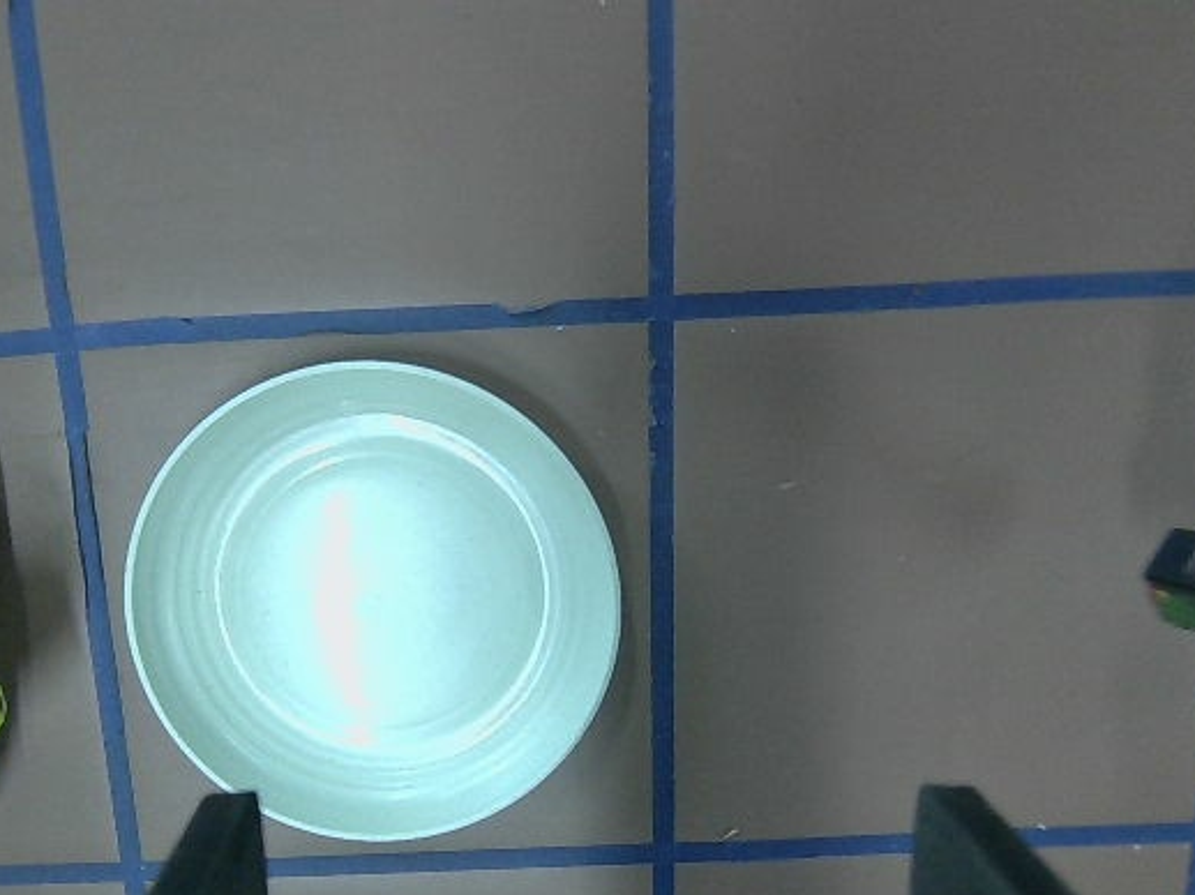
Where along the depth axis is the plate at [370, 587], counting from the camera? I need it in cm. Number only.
44.6
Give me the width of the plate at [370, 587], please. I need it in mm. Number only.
197
